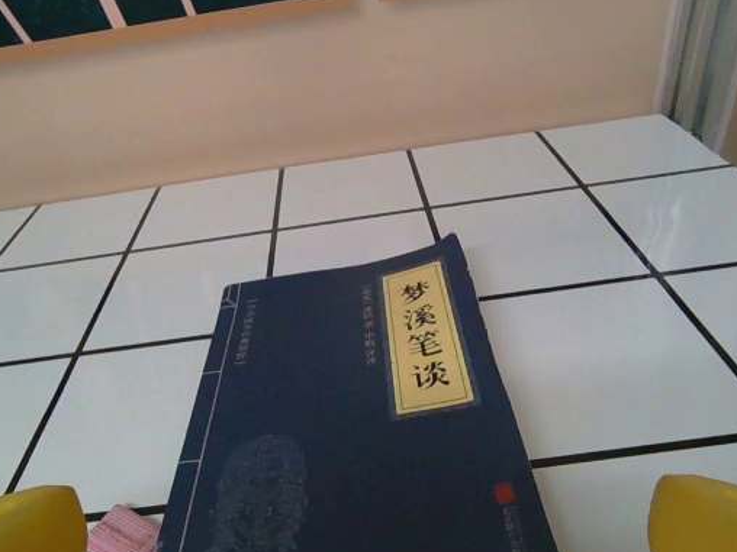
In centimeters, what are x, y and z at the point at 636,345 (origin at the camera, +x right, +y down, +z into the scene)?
(11.7, 3.1, 25.2)

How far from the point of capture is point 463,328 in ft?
0.82

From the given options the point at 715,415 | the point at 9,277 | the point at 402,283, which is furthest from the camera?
the point at 9,277

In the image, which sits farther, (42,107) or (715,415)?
(42,107)

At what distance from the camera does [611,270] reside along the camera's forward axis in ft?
0.98

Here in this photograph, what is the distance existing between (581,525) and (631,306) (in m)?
0.12

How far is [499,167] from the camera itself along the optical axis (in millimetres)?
409

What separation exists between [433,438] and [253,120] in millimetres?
342

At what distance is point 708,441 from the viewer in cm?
20.9

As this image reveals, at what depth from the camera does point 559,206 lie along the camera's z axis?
357 millimetres

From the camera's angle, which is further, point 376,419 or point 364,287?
point 364,287

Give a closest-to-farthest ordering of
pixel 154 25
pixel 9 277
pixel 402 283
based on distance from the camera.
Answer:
pixel 402 283 < pixel 9 277 < pixel 154 25

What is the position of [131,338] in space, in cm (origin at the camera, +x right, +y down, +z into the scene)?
(-12.6, 3.3, 29.8)

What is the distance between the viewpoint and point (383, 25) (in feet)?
1.44

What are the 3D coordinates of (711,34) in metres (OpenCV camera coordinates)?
(0.254, -0.179, 0.438)

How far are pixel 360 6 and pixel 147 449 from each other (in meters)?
0.35

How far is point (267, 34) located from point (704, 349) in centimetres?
36.1

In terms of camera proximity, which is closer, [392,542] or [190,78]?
[392,542]

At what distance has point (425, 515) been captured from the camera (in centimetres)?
18.3

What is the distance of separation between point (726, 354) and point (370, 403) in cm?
15.1

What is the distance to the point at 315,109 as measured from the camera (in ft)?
1.54

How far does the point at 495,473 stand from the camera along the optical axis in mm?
191

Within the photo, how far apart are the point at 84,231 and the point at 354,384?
0.894 ft
